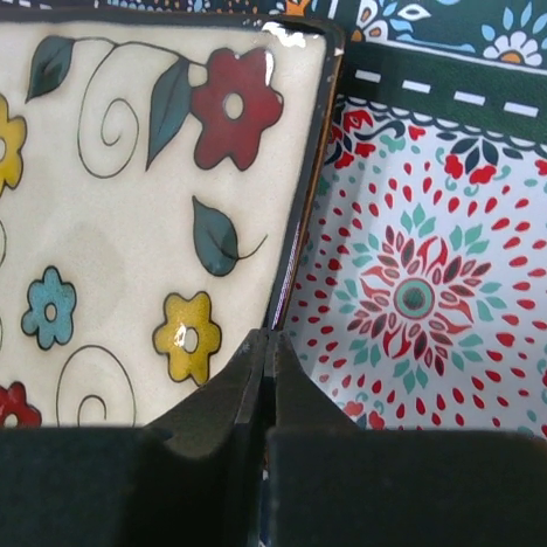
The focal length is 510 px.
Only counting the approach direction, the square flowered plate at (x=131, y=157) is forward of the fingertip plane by 7.5 cm.
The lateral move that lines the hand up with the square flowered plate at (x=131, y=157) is 5.4 cm left.
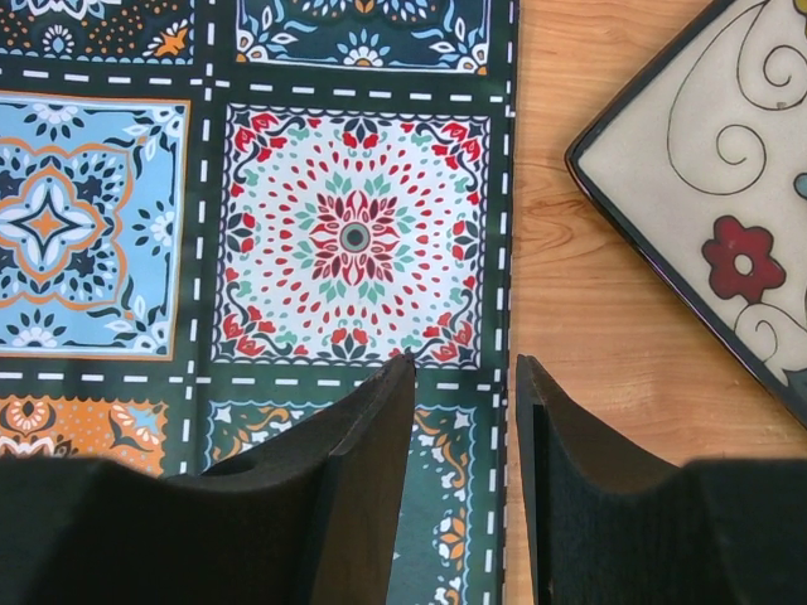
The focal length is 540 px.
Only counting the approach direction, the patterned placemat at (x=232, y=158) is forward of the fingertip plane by 10.1 cm.
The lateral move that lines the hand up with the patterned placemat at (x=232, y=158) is 9.6 cm left.
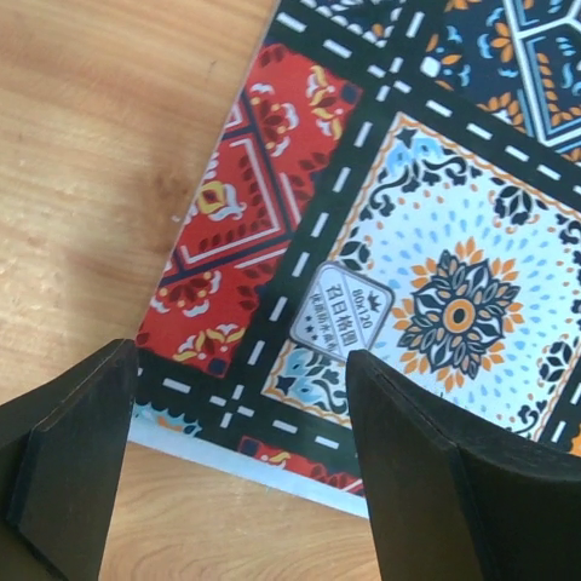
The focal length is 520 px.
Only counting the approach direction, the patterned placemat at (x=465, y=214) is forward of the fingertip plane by 5.5 cm.
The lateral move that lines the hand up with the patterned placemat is 7.6 cm right.
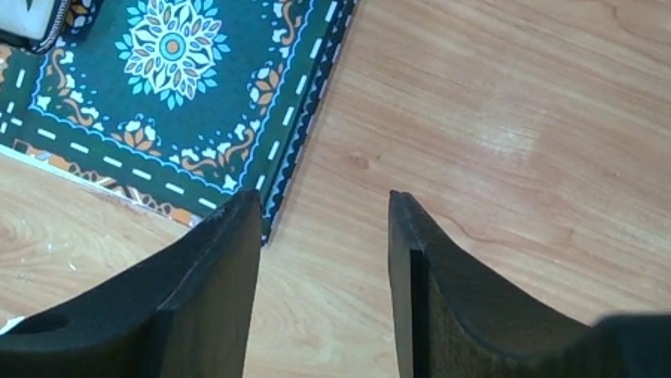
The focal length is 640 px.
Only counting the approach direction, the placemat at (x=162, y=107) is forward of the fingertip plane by 10.5 cm.
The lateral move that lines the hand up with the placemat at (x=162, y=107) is 7.6 cm left.
